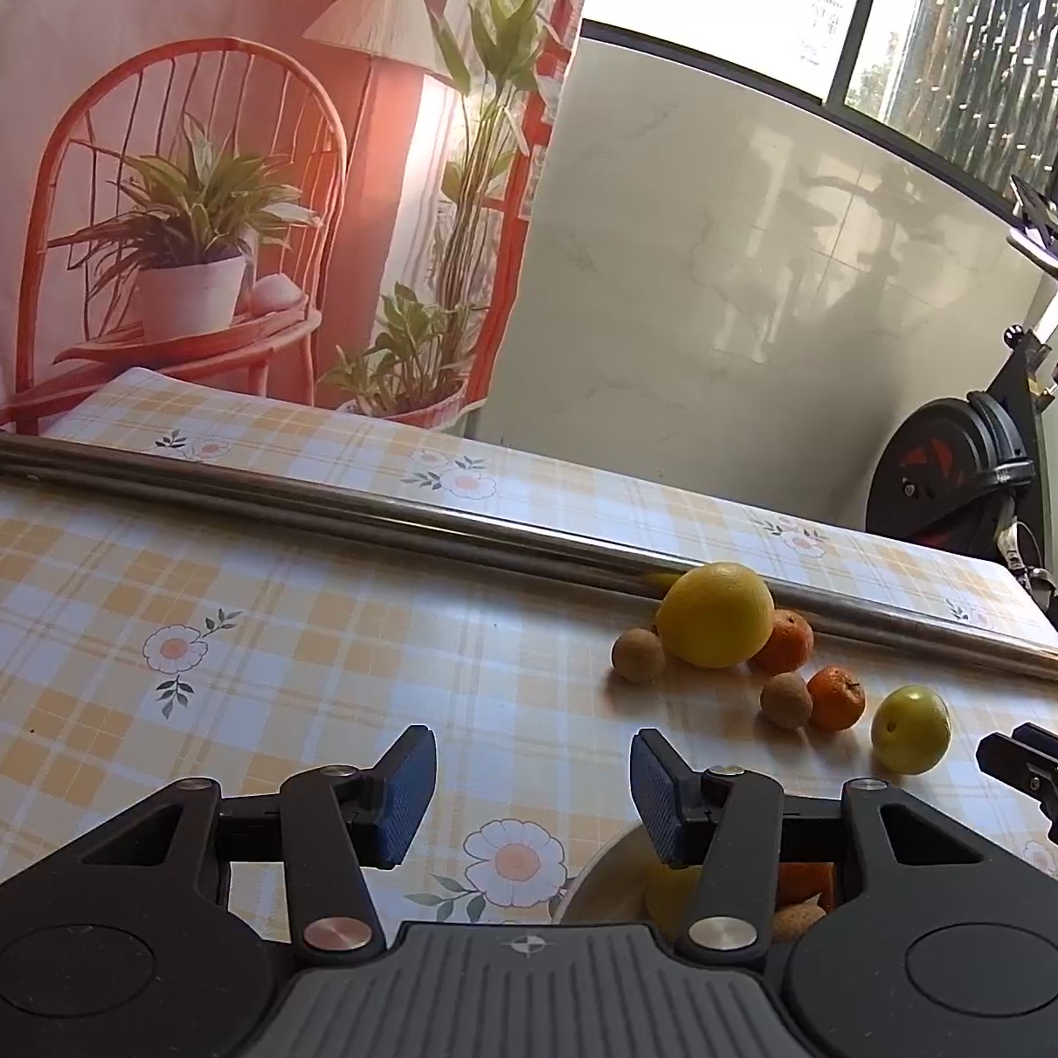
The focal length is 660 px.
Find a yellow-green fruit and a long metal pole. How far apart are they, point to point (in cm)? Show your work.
Yellow-green fruit: at (714, 617), depth: about 32.2 cm
Long metal pole: at (393, 522), depth: about 35.2 cm
Difference across the image: about 17.5 cm
Depth difference = 35.2 - 32.2 = 3.0 cm
Straight-line distance = sqrt(difference across the image^2 + depth difference^2) = sqrt(17.5^2 + 3.0^2) = 17.8 cm
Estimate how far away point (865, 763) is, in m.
0.31
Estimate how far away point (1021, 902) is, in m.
0.05
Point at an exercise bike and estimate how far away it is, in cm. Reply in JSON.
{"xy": [961, 471], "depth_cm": 110.1}
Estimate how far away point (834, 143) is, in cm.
106.2
